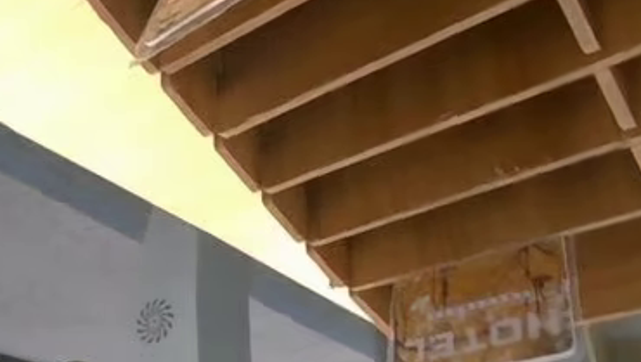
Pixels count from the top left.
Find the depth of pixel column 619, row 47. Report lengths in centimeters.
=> 18.7 cm
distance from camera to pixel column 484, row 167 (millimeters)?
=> 221 mm
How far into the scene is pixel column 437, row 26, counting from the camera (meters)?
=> 0.189 m
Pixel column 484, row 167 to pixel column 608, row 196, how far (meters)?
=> 0.035 m
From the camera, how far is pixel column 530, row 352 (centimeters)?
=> 21.2 cm
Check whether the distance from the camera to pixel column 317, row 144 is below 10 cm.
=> No
